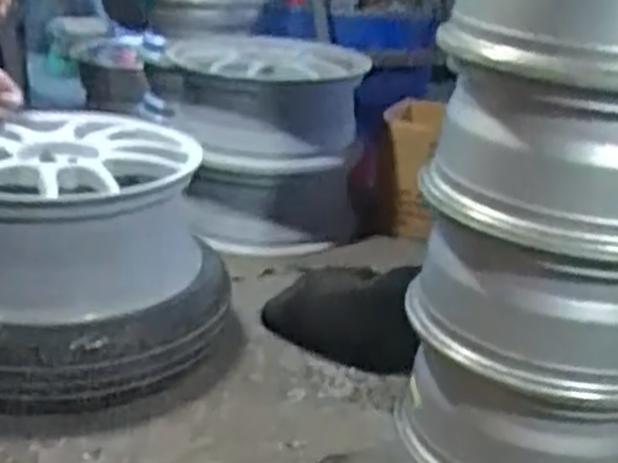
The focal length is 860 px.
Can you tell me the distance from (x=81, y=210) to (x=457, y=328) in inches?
23.55

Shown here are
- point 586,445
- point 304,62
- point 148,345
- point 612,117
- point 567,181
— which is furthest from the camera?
point 304,62

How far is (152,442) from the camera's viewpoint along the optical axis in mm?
1383

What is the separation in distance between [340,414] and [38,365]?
47.7 cm

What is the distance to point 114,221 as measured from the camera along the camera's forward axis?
1.360 m

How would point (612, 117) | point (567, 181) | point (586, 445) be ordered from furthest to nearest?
point (586, 445) > point (567, 181) > point (612, 117)

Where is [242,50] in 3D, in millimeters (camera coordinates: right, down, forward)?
(-160, -438, 2108)

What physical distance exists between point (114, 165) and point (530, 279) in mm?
771

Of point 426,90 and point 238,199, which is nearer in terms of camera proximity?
point 238,199

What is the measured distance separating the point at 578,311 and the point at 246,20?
182.2 centimetres

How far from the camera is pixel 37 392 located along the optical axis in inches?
53.61

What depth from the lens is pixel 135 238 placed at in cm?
137.5

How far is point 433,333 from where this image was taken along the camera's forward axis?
1.208 metres

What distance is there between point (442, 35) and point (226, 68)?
83.1 cm

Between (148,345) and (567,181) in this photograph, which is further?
(148,345)

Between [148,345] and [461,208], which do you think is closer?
[461,208]

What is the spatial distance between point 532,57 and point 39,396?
89.8cm

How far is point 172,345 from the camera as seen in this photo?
1.434 meters

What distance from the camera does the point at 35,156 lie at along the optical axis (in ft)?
4.991

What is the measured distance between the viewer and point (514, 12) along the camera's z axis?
106.6 centimetres

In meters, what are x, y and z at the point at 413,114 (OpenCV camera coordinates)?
(0.246, -0.275, 2.022)

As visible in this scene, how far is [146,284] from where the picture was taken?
1.385m

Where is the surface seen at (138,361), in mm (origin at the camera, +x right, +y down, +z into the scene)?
(-267, 205, 1375)
